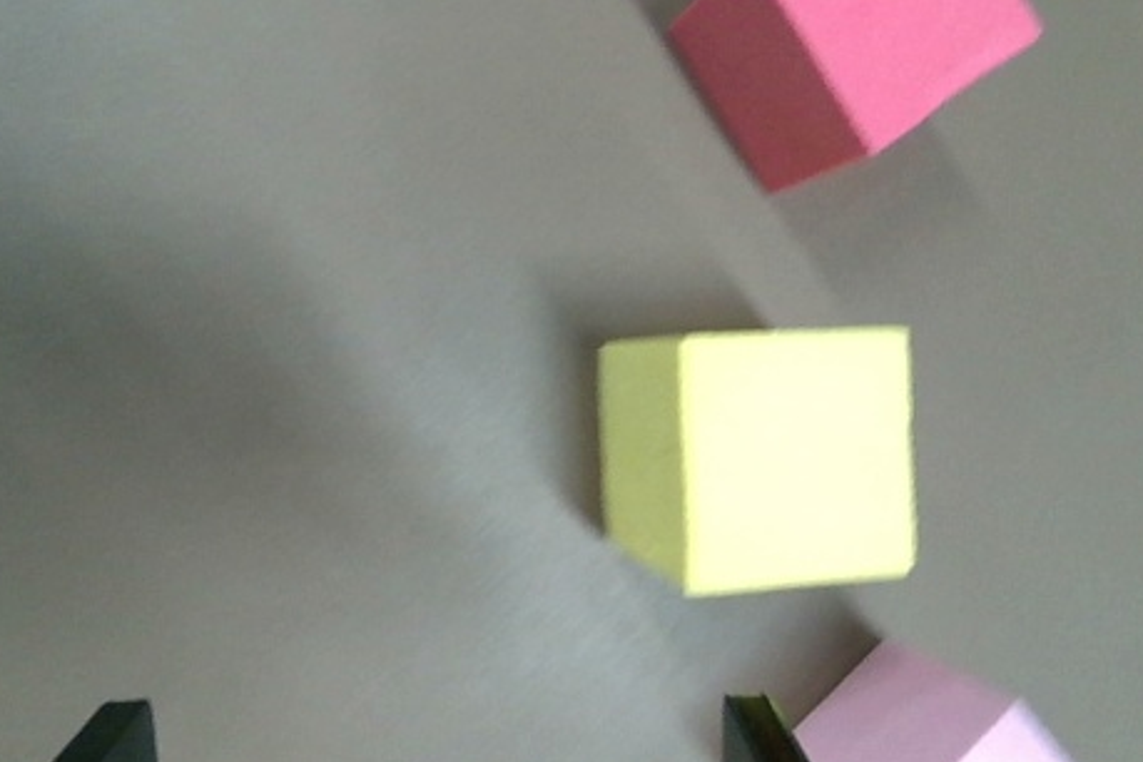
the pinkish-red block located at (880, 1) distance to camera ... 23.7 cm
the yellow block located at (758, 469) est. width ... 8.0 cm
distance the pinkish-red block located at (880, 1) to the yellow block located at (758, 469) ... 12.0 cm
